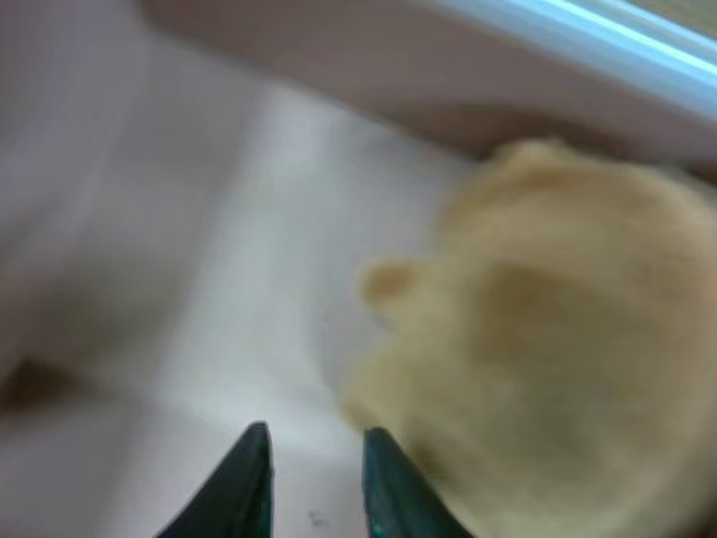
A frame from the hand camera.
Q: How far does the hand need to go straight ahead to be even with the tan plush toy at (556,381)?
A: 1.0 cm
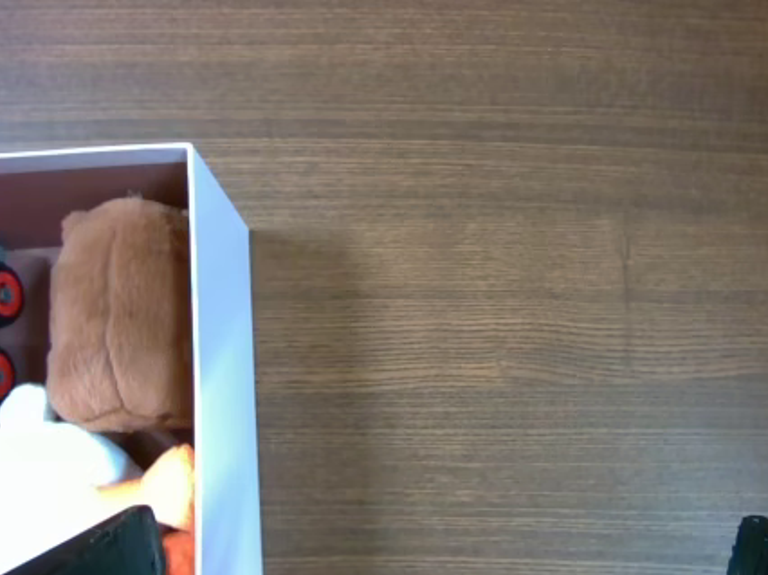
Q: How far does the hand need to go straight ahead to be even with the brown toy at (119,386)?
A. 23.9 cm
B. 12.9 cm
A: B.
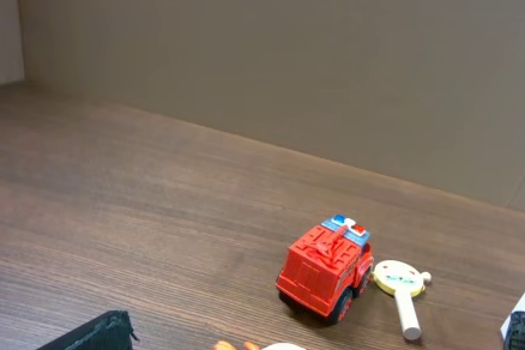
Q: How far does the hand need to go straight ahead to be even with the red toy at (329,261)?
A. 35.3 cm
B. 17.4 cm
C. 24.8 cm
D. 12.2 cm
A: B.
